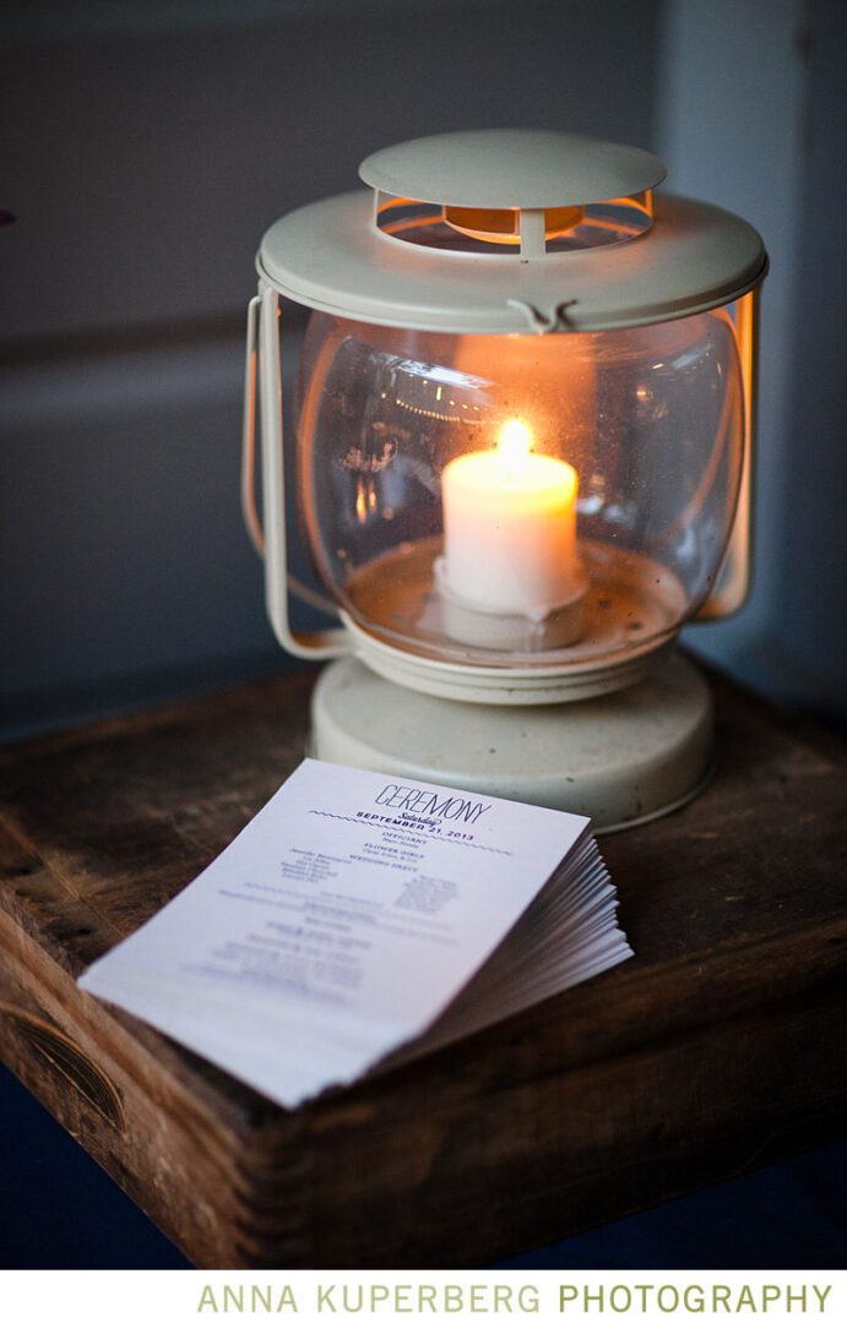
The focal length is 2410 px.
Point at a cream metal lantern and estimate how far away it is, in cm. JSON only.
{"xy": [512, 463], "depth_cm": 94.8}
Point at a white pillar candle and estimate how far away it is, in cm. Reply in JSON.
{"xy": [510, 527], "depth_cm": 94.9}
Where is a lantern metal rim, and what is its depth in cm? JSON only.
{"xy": [511, 282], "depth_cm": 88.4}
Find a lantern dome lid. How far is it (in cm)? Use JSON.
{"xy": [538, 252], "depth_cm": 89.9}
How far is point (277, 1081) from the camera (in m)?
0.808
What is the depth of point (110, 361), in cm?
112.5
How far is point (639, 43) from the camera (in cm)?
119.2
